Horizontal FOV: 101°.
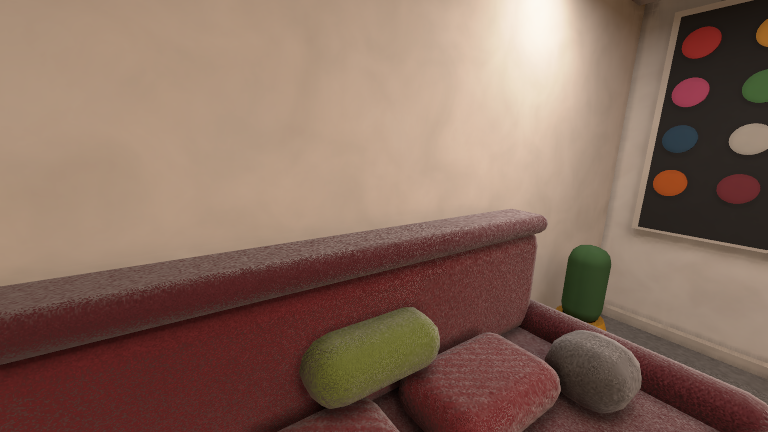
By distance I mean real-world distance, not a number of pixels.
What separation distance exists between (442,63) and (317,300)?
1.16 m

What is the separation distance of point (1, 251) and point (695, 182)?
3.52 m

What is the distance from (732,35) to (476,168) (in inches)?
79.31

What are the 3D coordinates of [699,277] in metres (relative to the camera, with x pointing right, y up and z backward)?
(2.350, -0.458, -2.374)

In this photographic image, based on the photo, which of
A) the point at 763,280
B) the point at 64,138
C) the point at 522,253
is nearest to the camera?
the point at 64,138

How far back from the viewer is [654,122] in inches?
95.80

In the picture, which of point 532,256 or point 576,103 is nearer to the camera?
point 532,256

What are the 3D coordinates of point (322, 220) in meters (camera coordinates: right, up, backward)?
(-0.242, -0.018, -1.252)

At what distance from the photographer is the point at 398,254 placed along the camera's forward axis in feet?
3.54

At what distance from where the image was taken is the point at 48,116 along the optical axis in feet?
2.55

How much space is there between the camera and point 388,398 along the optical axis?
48.43 inches

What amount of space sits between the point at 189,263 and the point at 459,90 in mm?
1332

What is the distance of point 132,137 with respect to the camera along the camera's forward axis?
874mm

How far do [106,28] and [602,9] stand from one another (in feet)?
8.81

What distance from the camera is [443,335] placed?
4.422 ft

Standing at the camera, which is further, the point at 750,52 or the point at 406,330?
the point at 750,52

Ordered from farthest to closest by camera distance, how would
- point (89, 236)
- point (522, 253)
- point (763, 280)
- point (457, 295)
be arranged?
point (763, 280), point (522, 253), point (457, 295), point (89, 236)

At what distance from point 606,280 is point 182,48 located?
2403 mm

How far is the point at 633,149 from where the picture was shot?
262.2 centimetres

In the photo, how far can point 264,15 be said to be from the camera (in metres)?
1.00

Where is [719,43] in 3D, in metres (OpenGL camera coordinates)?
(2.218, 1.140, -2.106)

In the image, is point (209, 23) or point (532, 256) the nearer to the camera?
point (209, 23)

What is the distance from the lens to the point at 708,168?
221.8 centimetres
